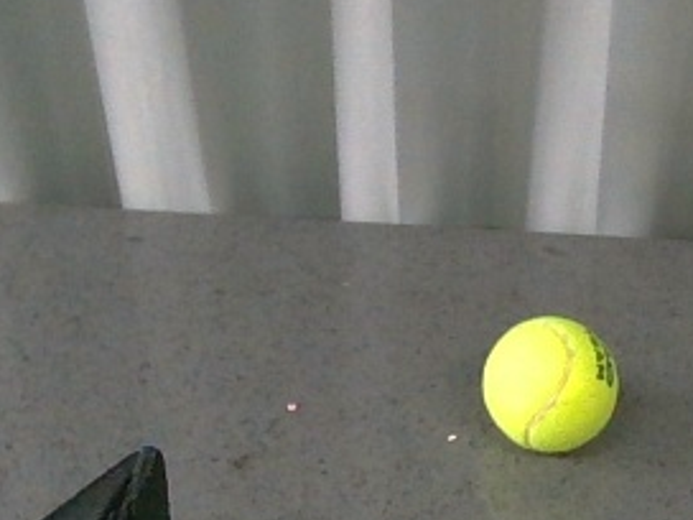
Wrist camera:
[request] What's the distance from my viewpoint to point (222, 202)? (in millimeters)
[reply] About 743mm.
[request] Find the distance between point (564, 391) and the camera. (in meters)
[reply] 0.466m, roughly.
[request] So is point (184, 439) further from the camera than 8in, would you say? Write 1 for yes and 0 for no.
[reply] 1
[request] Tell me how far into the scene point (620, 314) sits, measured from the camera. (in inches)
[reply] 24.2in from the camera.
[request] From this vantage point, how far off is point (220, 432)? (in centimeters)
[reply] Looks like 52.6cm.
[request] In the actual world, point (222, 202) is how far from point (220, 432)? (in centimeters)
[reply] Straight line: 25.3cm.
